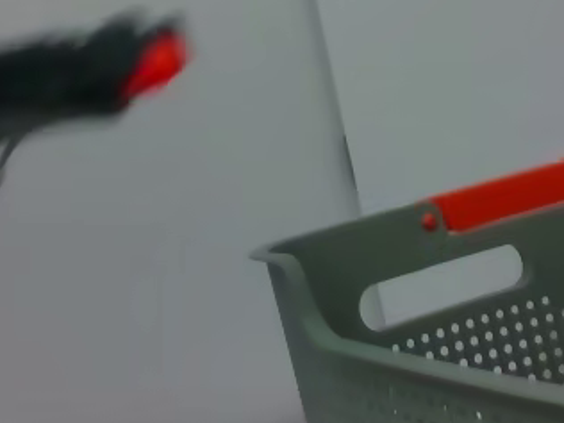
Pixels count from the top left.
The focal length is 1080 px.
* **depth to the spot at column 411, row 22:** 816 millimeters
* **the spot at column 304, row 174/the spot at column 563, row 379 closer to camera:** the spot at column 563, row 379
* **line length the spot at column 304, row 174 to the spot at column 468, row 61:** 211 millimeters
* **measured depth of the spot at column 66, row 170:** 846 millimeters
